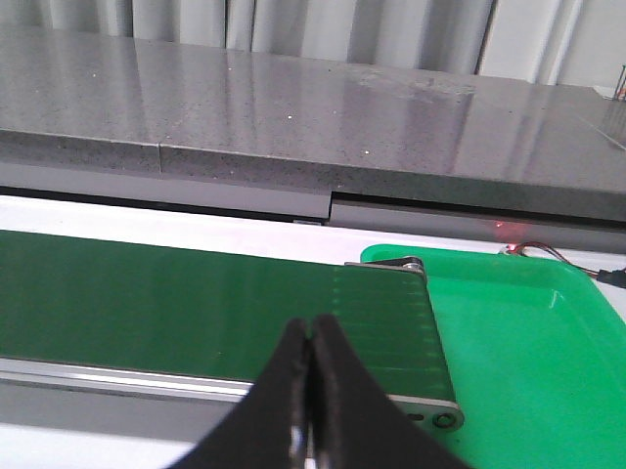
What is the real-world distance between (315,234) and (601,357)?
340 millimetres

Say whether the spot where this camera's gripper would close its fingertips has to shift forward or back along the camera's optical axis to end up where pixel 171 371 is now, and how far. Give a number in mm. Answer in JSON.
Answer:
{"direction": "forward", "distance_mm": 215}

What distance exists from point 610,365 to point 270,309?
13.18 inches

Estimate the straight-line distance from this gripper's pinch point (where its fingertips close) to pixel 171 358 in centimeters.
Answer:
25.4

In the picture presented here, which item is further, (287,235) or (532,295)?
(287,235)

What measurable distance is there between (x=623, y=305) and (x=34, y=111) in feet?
2.54

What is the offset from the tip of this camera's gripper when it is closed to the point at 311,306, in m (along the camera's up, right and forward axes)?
(-0.038, -0.002, 0.288)

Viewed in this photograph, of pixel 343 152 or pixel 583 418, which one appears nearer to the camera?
pixel 583 418

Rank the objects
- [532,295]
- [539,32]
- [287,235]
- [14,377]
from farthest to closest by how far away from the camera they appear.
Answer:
[539,32] → [287,235] → [532,295] → [14,377]

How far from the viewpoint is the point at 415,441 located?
0.07 metres

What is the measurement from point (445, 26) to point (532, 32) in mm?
193

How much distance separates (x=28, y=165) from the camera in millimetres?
625

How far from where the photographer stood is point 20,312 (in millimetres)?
365

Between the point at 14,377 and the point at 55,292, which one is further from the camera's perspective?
the point at 55,292

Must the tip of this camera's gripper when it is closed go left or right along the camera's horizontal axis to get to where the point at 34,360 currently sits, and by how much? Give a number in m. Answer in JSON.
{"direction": "left", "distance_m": 0.188}

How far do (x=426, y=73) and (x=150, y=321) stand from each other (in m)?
0.94

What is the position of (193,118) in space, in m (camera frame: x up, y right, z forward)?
(0.151, -0.168, 0.696)

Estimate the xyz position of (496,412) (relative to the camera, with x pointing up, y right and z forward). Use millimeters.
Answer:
(-159, 156, 407)

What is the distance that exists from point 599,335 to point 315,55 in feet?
2.88

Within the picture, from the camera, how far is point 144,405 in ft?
1.15

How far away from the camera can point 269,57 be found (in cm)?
110.2

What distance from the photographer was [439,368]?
35.6 cm

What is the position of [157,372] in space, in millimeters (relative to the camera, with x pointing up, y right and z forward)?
(-102, -103, 330)

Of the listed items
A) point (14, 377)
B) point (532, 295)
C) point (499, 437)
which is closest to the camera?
point (14, 377)

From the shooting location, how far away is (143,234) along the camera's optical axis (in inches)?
23.45

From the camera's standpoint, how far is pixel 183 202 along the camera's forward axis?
0.65m

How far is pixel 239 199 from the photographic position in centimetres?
64.4
